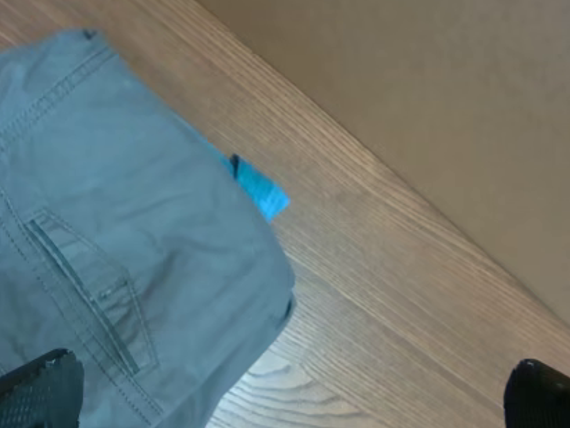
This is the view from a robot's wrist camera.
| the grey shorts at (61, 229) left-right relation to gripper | left |
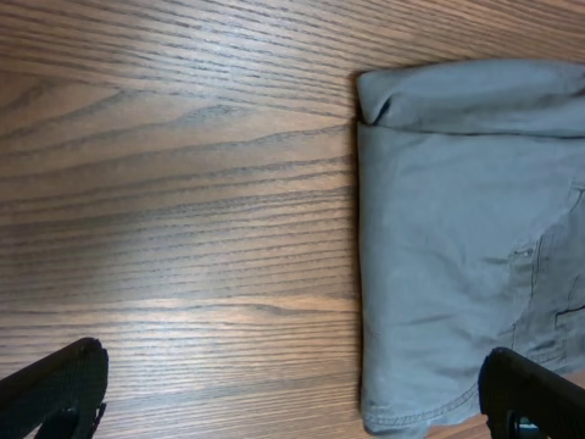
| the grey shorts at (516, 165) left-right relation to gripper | right |
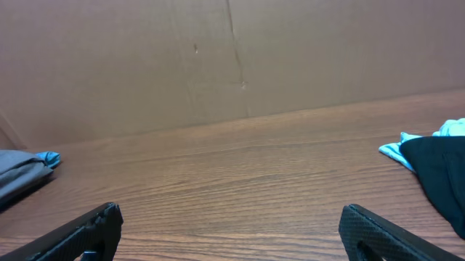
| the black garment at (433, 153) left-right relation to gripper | right |
